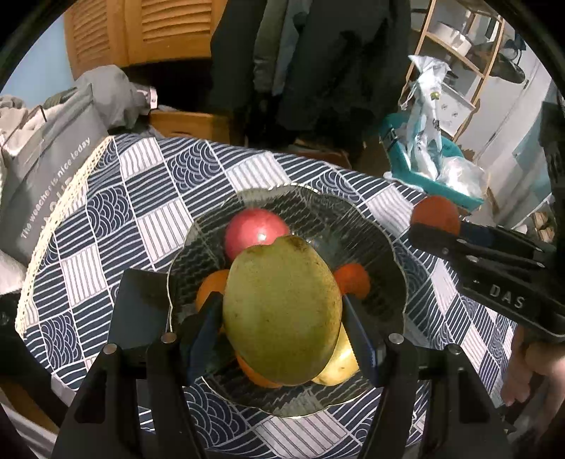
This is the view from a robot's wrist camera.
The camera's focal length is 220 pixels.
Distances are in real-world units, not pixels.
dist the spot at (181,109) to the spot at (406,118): 747mm
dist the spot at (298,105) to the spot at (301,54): 119mm
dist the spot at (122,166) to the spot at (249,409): 378mm
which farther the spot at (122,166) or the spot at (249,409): the spot at (122,166)
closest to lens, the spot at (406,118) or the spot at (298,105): the spot at (298,105)
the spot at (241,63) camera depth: 364mm
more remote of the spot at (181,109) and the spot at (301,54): the spot at (181,109)
